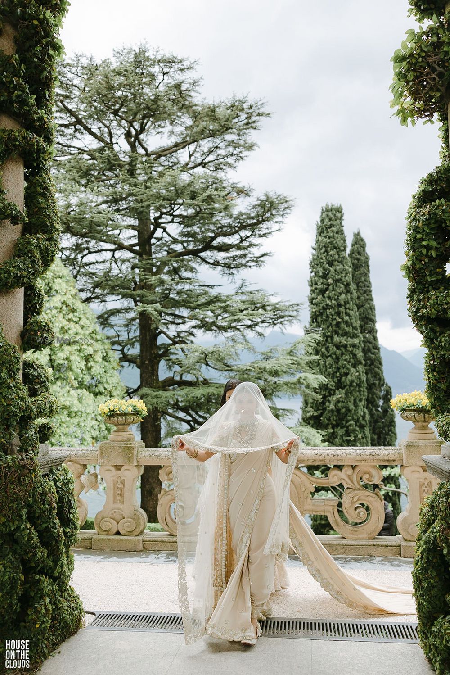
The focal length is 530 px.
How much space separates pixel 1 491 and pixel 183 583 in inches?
53.6

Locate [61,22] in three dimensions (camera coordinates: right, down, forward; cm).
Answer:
(-106, -205, 344)

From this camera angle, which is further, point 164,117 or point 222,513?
point 164,117

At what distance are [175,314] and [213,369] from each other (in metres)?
1.74

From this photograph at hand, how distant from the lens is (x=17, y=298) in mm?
3209

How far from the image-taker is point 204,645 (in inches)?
133

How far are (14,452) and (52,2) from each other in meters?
2.80

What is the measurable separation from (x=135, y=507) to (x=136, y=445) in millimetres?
697

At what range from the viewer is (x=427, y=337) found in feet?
9.96

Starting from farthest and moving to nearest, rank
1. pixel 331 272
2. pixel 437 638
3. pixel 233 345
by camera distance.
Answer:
pixel 331 272, pixel 233 345, pixel 437 638

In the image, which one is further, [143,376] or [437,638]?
[143,376]

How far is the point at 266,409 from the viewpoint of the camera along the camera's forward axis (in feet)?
13.1

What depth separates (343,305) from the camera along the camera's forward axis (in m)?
14.2

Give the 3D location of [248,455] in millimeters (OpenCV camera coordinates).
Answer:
(175, 872, 3910)

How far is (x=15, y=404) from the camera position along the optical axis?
299cm

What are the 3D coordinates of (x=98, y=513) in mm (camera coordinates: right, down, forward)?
(-1421, 1981, 5953)

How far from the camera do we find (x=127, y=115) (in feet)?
44.6

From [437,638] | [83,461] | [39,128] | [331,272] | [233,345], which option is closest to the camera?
[437,638]

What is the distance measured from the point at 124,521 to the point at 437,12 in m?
5.44

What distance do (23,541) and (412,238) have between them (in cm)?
283

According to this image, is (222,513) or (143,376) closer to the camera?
(222,513)

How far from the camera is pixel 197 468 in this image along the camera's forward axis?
3.98 metres

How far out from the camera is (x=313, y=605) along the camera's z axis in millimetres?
4168
